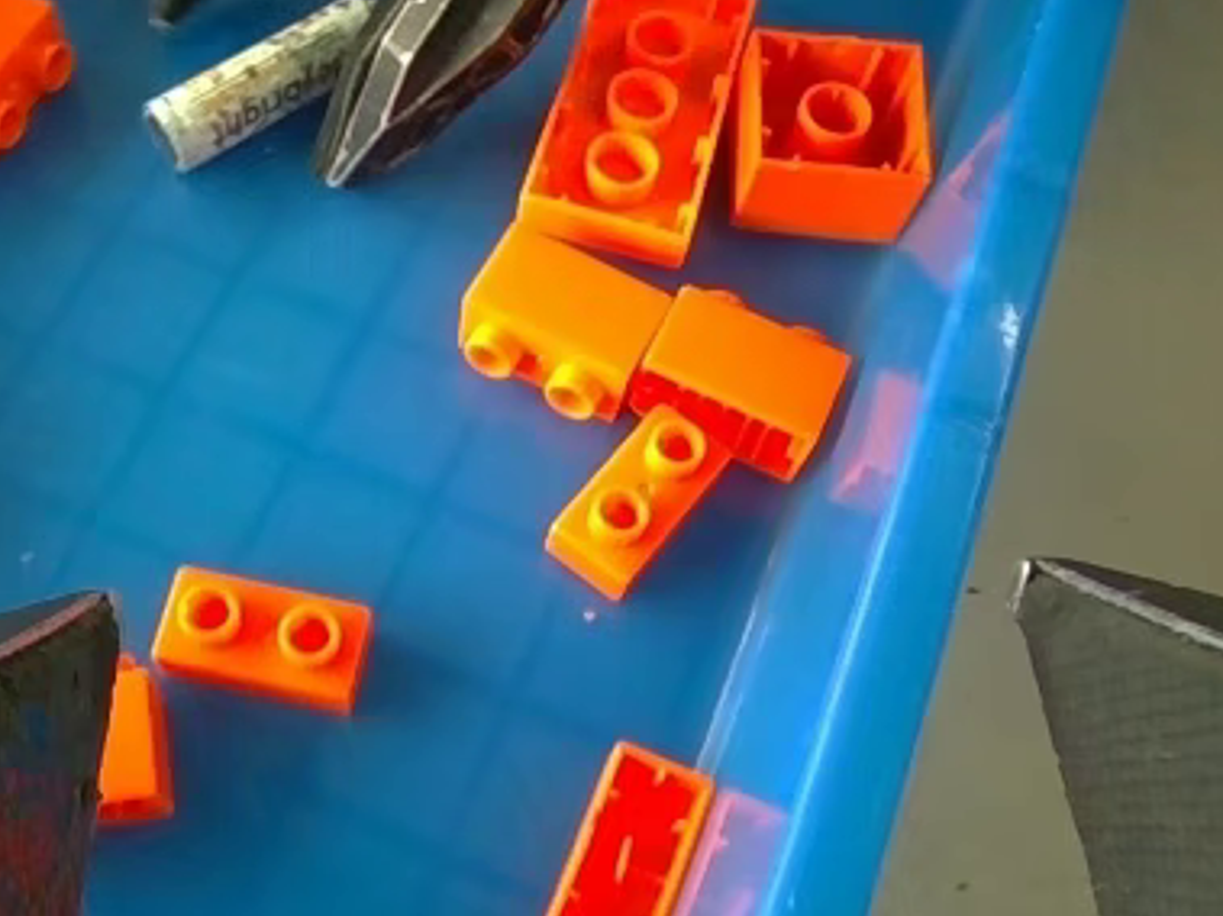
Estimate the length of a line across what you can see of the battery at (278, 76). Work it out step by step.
True size: about 4.2 cm
Endpoints: (162, 140), (361, 32)
Size in the image = sqrt((361 - 162)^2 + (140 - 32)^2) = 226 px
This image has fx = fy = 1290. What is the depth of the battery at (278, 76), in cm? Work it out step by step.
Depth = focal length * true size / size in the image = 1290 * 4.2 / 226 = 24.0 cm
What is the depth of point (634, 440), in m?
0.203
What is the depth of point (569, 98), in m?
0.228
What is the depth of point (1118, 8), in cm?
18.6
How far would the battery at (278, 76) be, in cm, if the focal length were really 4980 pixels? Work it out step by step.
Depth = focal length * true size / size in the image = 4980 * 4.2 / 226 = 92.5 cm
